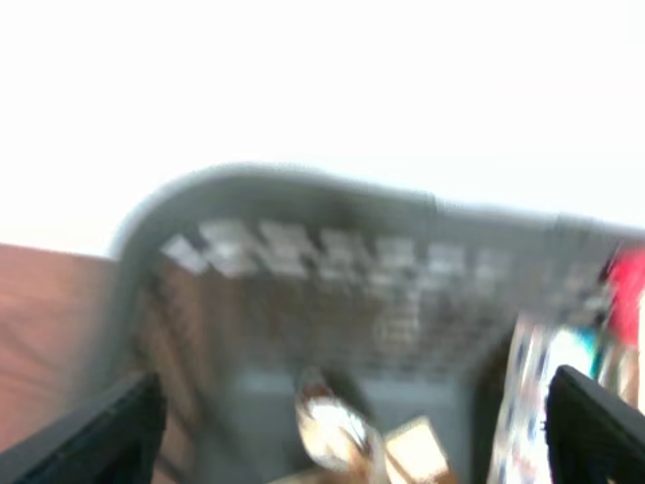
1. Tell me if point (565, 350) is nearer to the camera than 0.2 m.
No.
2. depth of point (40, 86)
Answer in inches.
~13.2 in.
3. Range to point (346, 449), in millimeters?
~343 mm.
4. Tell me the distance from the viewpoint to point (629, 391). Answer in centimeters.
~29.4 cm.
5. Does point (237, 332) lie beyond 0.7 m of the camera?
No.
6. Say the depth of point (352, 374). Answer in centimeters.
~45.1 cm.
